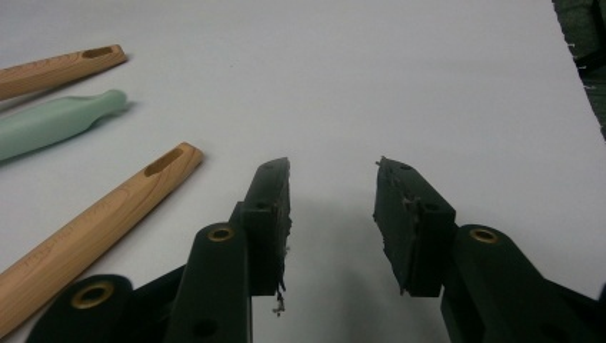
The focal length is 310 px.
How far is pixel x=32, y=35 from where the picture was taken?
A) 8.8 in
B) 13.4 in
B)
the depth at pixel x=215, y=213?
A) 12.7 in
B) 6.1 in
B)
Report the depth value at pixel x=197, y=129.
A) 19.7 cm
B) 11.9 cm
A)
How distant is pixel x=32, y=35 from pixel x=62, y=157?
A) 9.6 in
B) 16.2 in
A)
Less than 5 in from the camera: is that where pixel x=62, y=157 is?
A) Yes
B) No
B)
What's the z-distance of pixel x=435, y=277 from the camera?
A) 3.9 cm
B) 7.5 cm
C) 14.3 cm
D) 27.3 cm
B)
